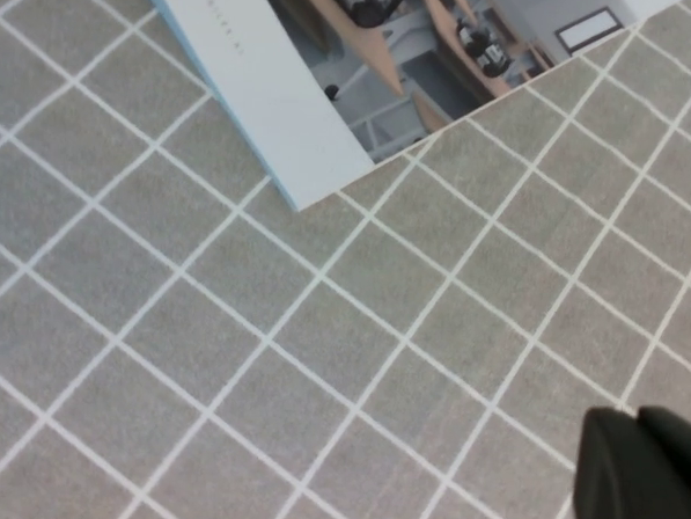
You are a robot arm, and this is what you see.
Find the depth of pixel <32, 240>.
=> 0.30 m
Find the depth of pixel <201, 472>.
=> 0.28 m
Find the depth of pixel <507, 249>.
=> 0.35 m
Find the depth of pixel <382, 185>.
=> 0.34 m
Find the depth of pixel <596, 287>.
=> 0.35 m
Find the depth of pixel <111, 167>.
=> 0.32 m
